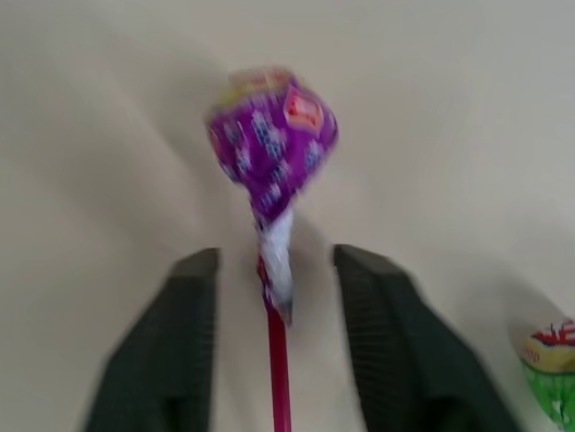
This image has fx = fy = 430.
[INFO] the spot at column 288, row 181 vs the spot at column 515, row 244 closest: spot at column 288, row 181
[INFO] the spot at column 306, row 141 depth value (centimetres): 8.5
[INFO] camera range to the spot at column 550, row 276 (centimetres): 12.2
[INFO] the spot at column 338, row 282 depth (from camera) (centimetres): 9.7
